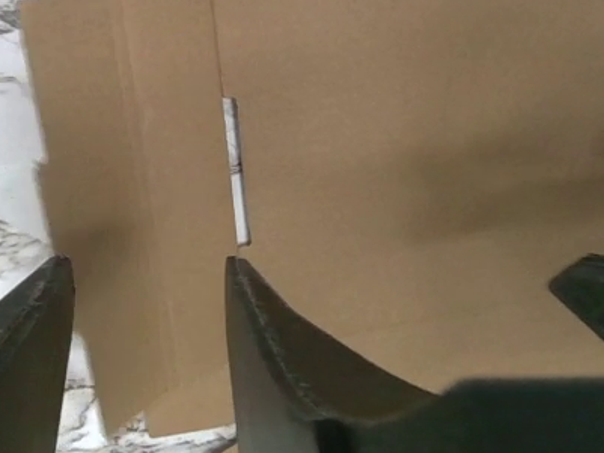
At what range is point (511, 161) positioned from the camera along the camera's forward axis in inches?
9.19

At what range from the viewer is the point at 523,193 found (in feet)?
0.786

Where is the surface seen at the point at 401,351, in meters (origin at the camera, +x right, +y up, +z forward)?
(0.034, -0.045, 0.250)

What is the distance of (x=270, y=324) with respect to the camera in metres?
0.102

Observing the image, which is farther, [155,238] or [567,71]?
[567,71]

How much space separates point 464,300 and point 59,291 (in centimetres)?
16.7

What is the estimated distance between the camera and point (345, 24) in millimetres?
199

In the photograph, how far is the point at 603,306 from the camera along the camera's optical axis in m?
0.176

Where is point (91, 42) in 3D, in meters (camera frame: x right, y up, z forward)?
(-0.061, 0.053, 0.179)

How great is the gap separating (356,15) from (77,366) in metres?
0.146

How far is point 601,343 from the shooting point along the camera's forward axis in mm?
274

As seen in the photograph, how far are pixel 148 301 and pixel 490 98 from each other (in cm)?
12.9

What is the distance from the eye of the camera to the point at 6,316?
0.321 feet

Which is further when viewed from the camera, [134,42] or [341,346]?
[134,42]

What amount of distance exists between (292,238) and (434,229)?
0.163 ft

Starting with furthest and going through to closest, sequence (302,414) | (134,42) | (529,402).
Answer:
1. (134,42)
2. (302,414)
3. (529,402)

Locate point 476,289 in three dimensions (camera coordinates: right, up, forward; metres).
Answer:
(0.060, -0.022, 0.249)

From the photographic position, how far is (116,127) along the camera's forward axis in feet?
0.622

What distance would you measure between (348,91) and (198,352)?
101mm

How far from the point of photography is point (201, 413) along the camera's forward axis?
0.235m

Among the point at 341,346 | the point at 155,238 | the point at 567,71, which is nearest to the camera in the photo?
the point at 341,346

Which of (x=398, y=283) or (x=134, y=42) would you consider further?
(x=398, y=283)

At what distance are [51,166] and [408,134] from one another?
0.114 meters
